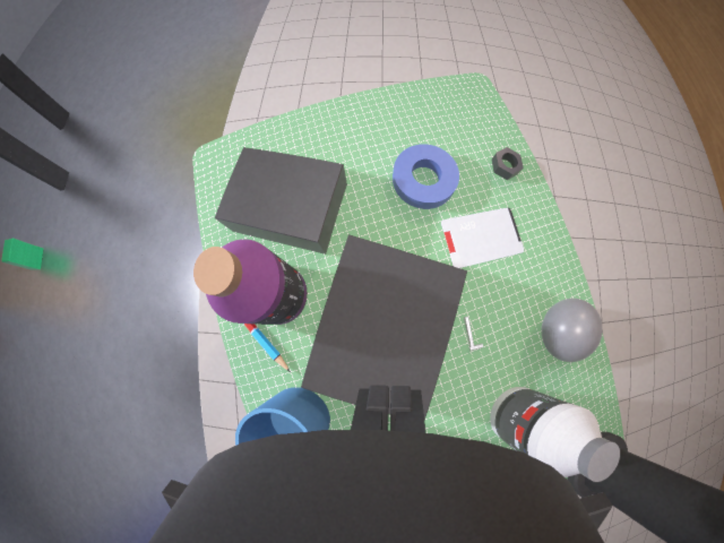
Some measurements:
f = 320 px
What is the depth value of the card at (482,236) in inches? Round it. 13 in.
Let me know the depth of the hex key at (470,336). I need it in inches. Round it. 12 in.
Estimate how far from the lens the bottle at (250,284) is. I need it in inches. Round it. 8 in.
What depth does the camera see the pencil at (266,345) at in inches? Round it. 12 in.
